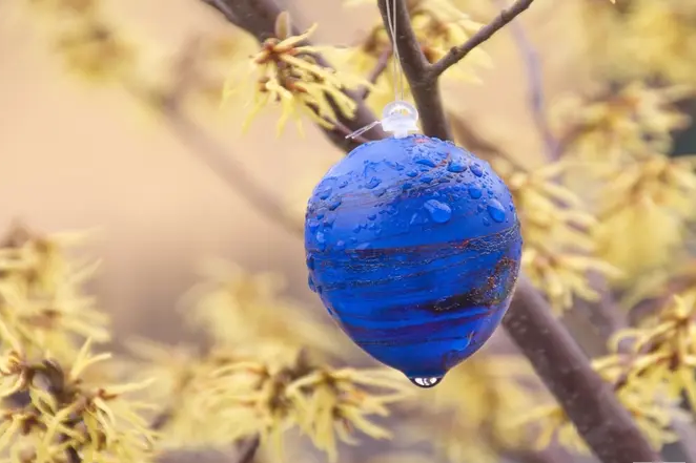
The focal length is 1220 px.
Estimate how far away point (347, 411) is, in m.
0.393
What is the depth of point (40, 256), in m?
0.455
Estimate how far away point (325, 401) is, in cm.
39.2
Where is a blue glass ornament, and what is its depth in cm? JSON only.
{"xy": [412, 250], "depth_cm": 31.8}
